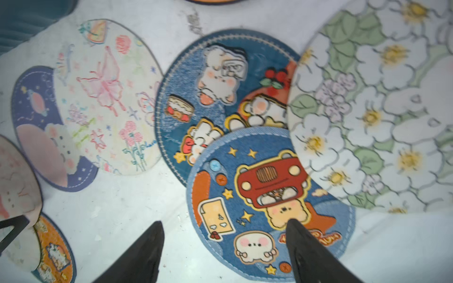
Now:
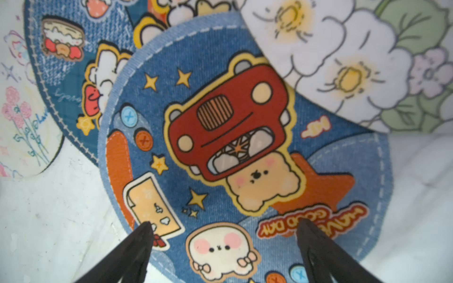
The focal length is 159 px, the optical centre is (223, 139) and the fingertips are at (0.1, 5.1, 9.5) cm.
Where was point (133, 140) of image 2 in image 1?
[214, 178]
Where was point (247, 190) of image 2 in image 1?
[277, 216]
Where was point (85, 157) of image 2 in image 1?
[172, 174]
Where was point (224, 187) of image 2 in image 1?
[264, 212]
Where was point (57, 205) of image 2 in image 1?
[140, 196]
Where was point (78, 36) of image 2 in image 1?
[189, 110]
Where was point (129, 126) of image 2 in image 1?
[213, 170]
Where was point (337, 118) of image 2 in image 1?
[328, 193]
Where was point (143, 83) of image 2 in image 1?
[227, 150]
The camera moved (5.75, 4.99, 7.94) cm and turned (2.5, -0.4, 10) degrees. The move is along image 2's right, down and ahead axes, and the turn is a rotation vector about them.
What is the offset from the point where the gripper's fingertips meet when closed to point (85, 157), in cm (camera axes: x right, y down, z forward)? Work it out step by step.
Match in image 1: (172, 174)
Lens distortion: small
With the camera's turn undone = (172, 174) rotated by (-2.5, 0.4, -10) degrees = (180, 190)
Parallax in x = 180 − 85 = 95 px
Pixels from centre = 180 − 223 = -43 px
Depth = (focal length × move right − pixels from centre × move ahead) ÷ parallax = (159 × 5.75 − (-43) × 7.94) ÷ 95 = (914.25 − (-341.42)) ÷ 95 = 1255.67 ÷ 95 = 13.2 cm
Right of the camera = (x − centre x) × depth ÷ focal length = (85 − 223) × 13.2 ÷ 159 = -11.5 cm
Down from the camera = (y − centre y) × depth ÷ focal length = (157 − 139) × 13.2 ÷ 159 = 1.5 cm
Offset = (right, down, depth) − fingertips = (-11.5, 1.5, 13.2) − (0.1, 5.1, 9.5) = (-11.6, -3.6, 3.7) cm
Between the fingers? no
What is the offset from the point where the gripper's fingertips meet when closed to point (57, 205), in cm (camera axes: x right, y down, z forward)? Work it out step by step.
Match in image 1: (140, 196)
Lens distortion: small
With the camera's turn undone = (140, 196) rotated by (-2.5, 0.4, -10) degrees = (152, 217)
Parallax in x = 152 − 57 = 95 px
Pixels from centre = 152 − 223 = -71 px
Depth = (focal length × move right − pixels from centre × move ahead) ÷ parallax = (159 × 5.75 − (-71) × 7.94) ÷ 95 = (914.25 − (-563.74)) ÷ 95 = 1477.99 ÷ 95 = 15.6 cm
Right of the camera ≈ -16.4 cm
Down from the camera ≈ 6.1 cm
Offset = (right, down, depth) − fingertips = (-16.4, 6.1, 15.6) − (0.1, 5.1, 9.5) = (-16.5, 1.0, 6.1) cm
Between the fingers? no
